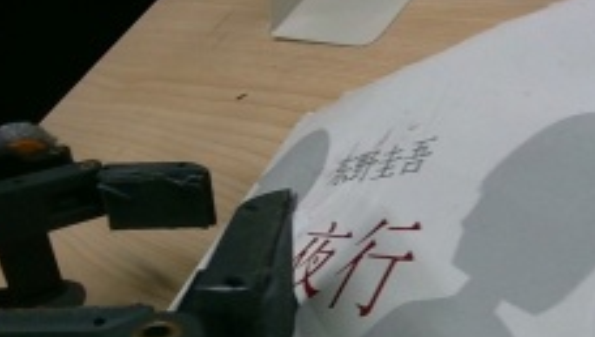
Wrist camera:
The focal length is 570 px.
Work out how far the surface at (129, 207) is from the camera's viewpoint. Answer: 8.3 inches.
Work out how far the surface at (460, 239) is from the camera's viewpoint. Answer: 3.3 inches.
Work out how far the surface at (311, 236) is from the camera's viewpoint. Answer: 5.4 inches.
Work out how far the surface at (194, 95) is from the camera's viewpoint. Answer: 14.1 inches.
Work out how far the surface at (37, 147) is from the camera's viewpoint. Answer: 8.7 inches.
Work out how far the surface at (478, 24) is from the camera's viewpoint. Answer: 9.5 inches.
